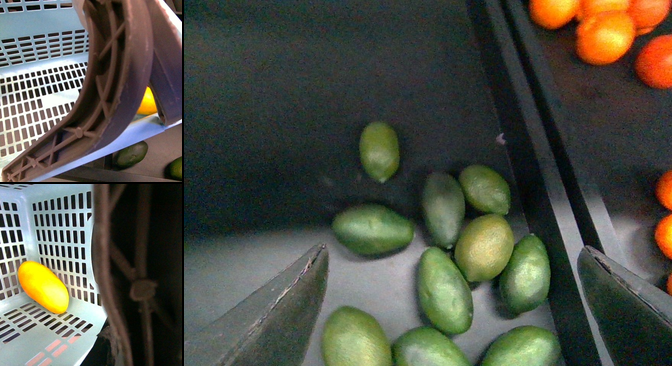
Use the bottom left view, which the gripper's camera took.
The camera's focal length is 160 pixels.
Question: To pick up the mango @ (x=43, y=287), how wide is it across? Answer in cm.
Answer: Just about 5.9 centimeters.

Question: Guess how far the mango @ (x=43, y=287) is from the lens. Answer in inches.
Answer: That's 10.8 inches.

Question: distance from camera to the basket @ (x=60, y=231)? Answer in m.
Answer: About 0.280 meters from the camera.

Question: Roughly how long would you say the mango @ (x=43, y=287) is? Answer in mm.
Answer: Looks like 121 millimeters.

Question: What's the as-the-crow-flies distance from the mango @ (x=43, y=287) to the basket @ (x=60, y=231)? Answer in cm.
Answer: Straight line: 10.4 centimeters.

